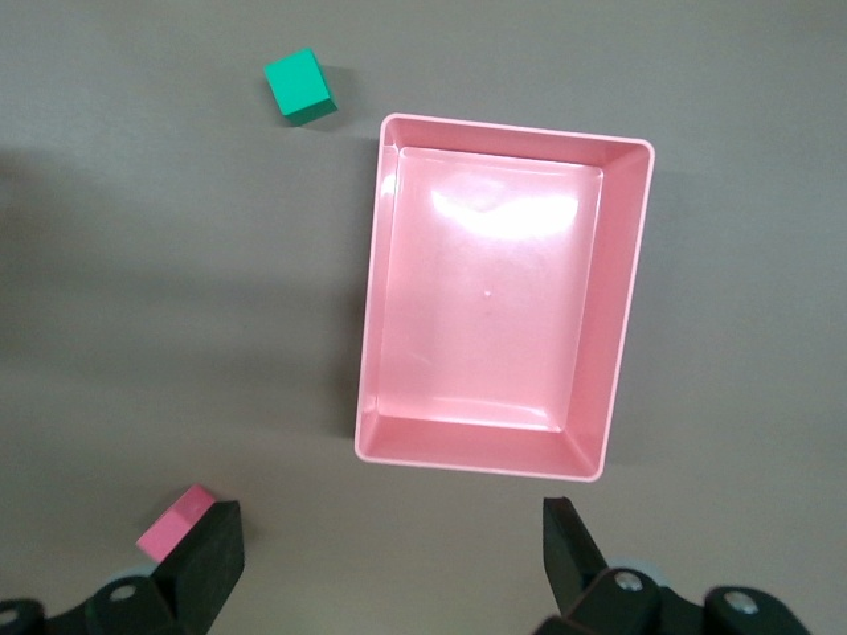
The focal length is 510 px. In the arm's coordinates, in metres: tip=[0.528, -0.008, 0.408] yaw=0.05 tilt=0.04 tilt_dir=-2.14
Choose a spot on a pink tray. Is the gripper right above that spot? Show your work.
Pink tray: at (507, 238)
Where the gripper would land: (422, 317)
Gap right in the image ≈ 0.091 m
Gap up in the image ≈ 0.086 m
Image right, in the arm's axes = (cos(yaw), sin(yaw)) = (cos(0.05), sin(0.05)) = (0.999, 0.050)
Image up, in the arm's axes = (-sin(yaw), cos(yaw)) = (-0.050, 0.999)
Move = gap right × image right + gap up × image up = 0.091 × (0.999, 0.050) + 0.086 × (-0.050, 0.999) = (0.087, 0.090) m
Goal = tip + move = (0.528, -0.008) + (0.087, 0.090) = (0.615, 0.082) m
Distance to move = √(0.087² + 0.090²) = 0.125 m
Lined up (within 0.02 m)? 0.125 ≥ 0.02, so no
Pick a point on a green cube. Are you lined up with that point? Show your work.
Green cube: at (295, 76)
Where the gripper would land: (422, 317)
Gap right in the image ≈ -0.114 m
Gap up in the image ≈ 0.237 m
Image right, in the arm's axes = (cos(yaw), sin(yaw)) = (cos(0.05), sin(0.05)) = (0.999, 0.050)
Image up, in the arm's axes = (-sin(yaw), cos(yaw)) = (-0.050, 0.999)
Move = gap right × image right + gap up × image up = -0.114 × (0.999, 0.050) + 0.237 × (-0.050, 0.999) = (-0.126, 0.231) m
Goal = tip + move = (0.528, -0.008) + (-0.126, 0.231) = (0.402, 0.223) m
Distance to move = √((-0.126)² + 0.231²) = 0.263 m
Lined up (within 0.02 m)? 0.263 ≥ 0.02, so no
